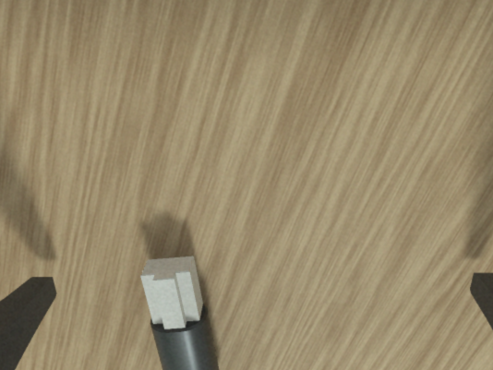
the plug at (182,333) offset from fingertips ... 2.0cm to the left; 1.0cm down; 0.6cm back.
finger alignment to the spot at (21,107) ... 5.2cm to the left; 4.3cm up.
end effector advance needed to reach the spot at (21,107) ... 0.6cm.
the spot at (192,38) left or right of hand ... Left.
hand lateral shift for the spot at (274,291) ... 0.3cm to the right.
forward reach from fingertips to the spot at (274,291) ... 0.6cm.
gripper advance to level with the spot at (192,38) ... 0.5cm.
